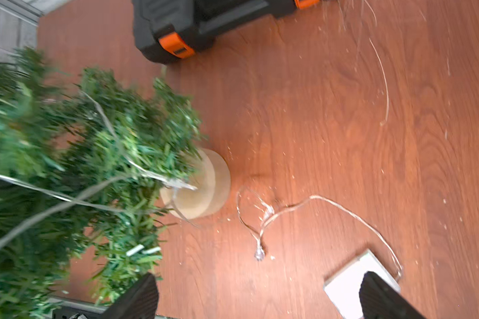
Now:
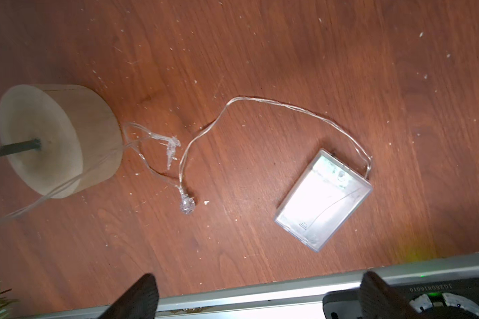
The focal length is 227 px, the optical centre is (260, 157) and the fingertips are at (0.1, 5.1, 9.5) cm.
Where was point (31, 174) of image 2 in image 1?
[171, 197]
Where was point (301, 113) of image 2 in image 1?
[359, 220]
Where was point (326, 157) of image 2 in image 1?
[370, 255]
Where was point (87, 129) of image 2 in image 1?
[218, 182]
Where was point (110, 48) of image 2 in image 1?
[245, 139]
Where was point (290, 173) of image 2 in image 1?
[341, 258]
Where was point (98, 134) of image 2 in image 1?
[221, 187]
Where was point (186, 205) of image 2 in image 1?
[259, 254]
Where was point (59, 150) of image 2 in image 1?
[199, 190]
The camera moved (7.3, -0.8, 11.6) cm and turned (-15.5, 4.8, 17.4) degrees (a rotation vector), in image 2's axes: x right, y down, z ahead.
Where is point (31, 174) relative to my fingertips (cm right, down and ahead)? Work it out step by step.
Match in image 1: (171, 197)
Lens distortion: small
Without the rotation = (171, 197) rotated by (15.5, -4.8, -17.4) degrees = (158, 164)
Shift in x = 158 - 31 = 127 px
Pixels from centre = 158 - 260 = -102 px
Depth = (focal length * move right - pixels from centre * move ahead) / shift = (227 * 7.3 - (-102) * 11.6) / 127 = (1657.1 - (-1183.2)) / 127 = 2840.3 / 127 = 22.4 cm
Right of the camera = (x - centre x) * depth / focal length = (31 - 260) * 22.4 / 227 = -22.6 cm
Down from the camera = (y - centre y) * depth / focal length = (174 - 157) * 22.4 / 227 = 1.7 cm
From the fingertips = (right, down, depth) - fingertips = (-22.6, 1.7, 22.4) - (0.1, 5.1, 9.5) = (-22.7, -3.4, 12.9) cm
Would closing now pinch that exact spot? no
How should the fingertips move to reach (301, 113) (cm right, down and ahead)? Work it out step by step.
Match in image 1: (359, 220)
Lens distortion: small
Without the rotation = (359, 220) rotated by (15.5, -4.8, -17.4) degrees = (340, 129)
Shift in x = 340 - 301 = 39 px
Pixels from centre = 340 - 260 = 80 px
Depth = (focal length * move right - pixels from centre * move ahead) / shift = (227 * 7.3 - 80 * 11.6) / 39 = (1657.1 - 928) / 39 = 729.1 / 39 = 18.7 cm
Right of the camera ≈ 3.5 cm
Down from the camera ≈ -3.4 cm
From the fingertips = (right, down, depth) - fingertips = (3.5, -3.4, 18.7) - (0.1, 5.1, 9.5) = (3.4, -8.5, 9.2) cm
Would closing now pinch that exact spot? no
